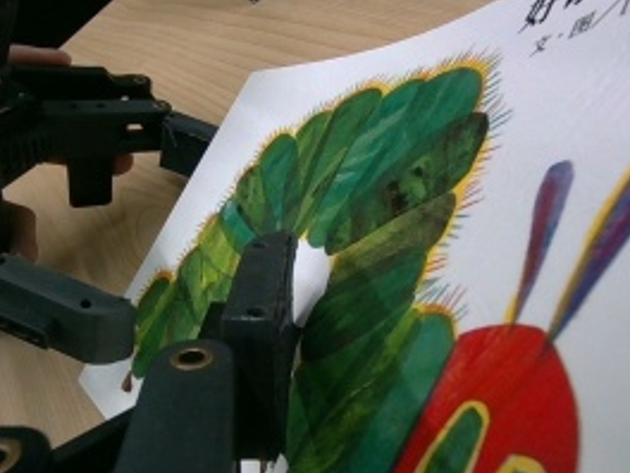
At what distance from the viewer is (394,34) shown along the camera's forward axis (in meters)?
0.236

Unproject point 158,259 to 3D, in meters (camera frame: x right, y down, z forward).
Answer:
(-0.061, 0.009, 0.202)

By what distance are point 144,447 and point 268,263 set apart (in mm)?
44

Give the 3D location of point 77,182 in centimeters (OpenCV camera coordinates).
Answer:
(-10.1, -2.3, 22.1)

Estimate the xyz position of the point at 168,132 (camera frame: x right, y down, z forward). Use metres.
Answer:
(-0.059, -0.042, 0.211)

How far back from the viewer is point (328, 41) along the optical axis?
26.0 cm

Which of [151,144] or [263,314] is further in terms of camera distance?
[151,144]

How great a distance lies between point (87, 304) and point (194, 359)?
0.081 meters

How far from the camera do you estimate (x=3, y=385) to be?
224 mm

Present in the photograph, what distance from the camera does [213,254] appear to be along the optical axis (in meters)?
0.176

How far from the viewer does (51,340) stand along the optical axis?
13.5 cm

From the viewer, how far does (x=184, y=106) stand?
0.293 m

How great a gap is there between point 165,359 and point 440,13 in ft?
0.701

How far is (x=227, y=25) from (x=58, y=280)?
0.241 meters

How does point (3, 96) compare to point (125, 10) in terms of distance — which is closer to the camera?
point (3, 96)

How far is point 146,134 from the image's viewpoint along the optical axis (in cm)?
21.6

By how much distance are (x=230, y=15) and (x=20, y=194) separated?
6.94 inches

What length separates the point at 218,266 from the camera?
6.76 inches

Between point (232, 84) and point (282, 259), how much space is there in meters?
0.210

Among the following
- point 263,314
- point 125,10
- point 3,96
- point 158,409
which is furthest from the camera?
point 125,10

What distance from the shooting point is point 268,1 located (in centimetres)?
32.1

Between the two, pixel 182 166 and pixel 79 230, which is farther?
pixel 79 230

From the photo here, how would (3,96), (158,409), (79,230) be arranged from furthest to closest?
1. (79,230)
2. (3,96)
3. (158,409)
